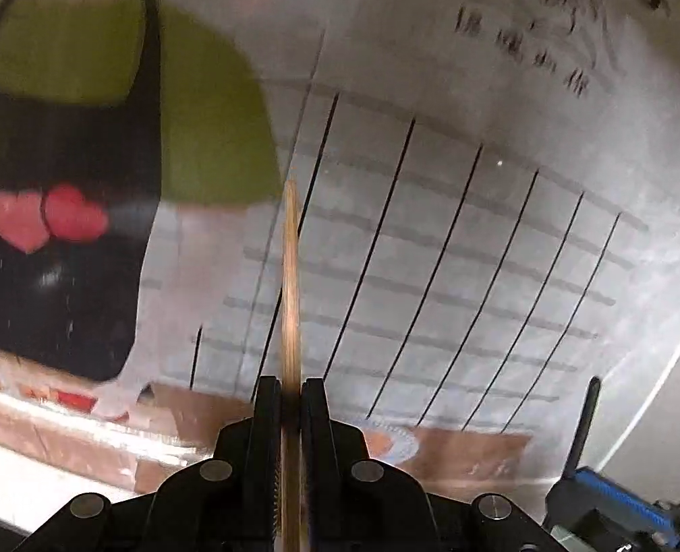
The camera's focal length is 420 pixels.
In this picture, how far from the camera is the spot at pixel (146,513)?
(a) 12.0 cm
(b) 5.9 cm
b
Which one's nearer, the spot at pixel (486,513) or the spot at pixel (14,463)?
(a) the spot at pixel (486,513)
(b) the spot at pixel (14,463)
a
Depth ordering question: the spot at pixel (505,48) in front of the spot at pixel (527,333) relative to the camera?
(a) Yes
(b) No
a
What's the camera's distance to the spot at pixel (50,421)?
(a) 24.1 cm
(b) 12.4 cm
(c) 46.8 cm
a
